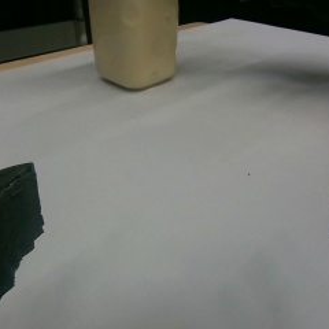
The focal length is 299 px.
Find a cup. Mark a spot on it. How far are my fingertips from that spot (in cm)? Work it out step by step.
Where the fingertips would meet: at (183, 184), depth ≈ 11.4 cm
Cup: at (136, 41), depth ≈ 32.4 cm
Ahead = object depth - fingertip depth = 32.4 - 11.4 = 21.0 cm
Right of the fingertips ≈ -3.3 cm
Down from the fingertips ≈ -14.2 cm
Total distance = √(ahead² + right² + down²) = √(21.0² + (-3.3)² + (-14.2)²) = 25.6 cm
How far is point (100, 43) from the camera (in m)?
0.349
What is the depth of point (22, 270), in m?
0.164
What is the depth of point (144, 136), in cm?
28.0
